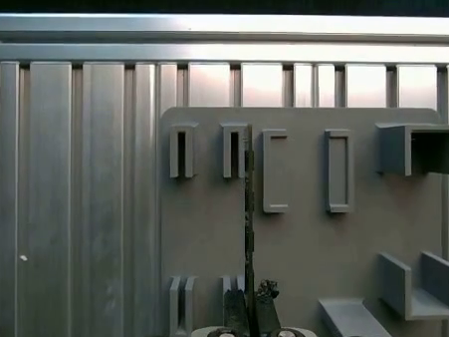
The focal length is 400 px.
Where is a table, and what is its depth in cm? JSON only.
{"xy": [55, 195], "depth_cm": 29.1}
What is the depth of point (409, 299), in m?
0.251
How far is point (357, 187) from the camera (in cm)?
29.0
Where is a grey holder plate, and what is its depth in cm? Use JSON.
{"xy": [303, 244], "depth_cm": 28.9}
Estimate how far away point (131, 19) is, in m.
0.294
